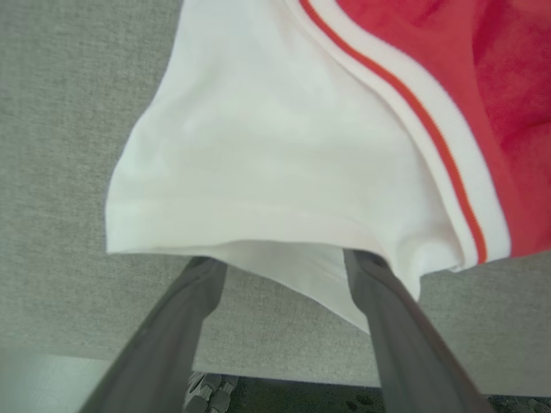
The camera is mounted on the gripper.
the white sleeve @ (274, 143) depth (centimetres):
9.7
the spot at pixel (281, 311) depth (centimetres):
11.5
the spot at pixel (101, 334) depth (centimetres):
11.7
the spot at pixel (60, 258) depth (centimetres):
11.0
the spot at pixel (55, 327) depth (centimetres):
11.7
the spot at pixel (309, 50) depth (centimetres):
8.9
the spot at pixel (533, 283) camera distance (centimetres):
11.0
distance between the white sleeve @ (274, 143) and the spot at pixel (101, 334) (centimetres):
10.5
